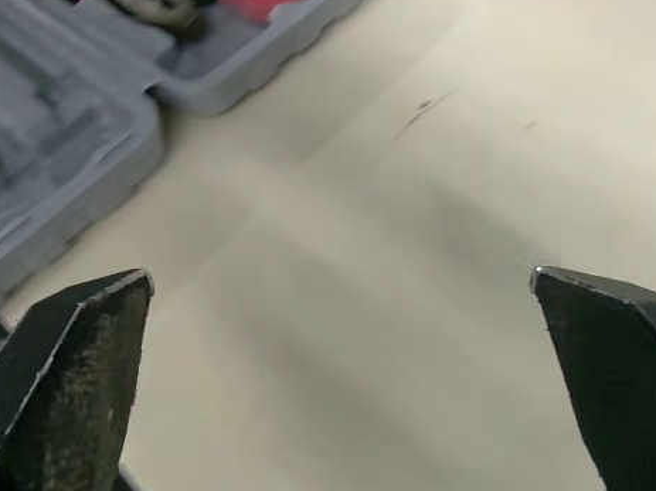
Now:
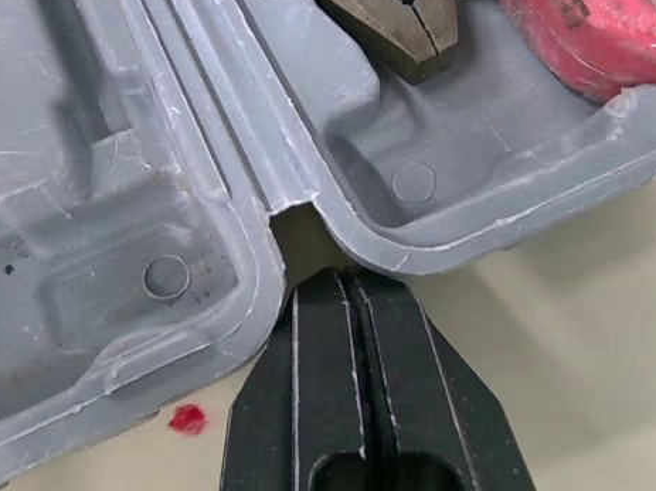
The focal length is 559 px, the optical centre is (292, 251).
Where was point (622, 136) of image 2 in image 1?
moved
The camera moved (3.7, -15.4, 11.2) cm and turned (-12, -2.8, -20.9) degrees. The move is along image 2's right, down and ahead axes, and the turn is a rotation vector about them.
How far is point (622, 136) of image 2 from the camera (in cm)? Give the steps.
Same point in image 1: it moved, so can't triangulate
Estimated depth ≈ 8.0 cm
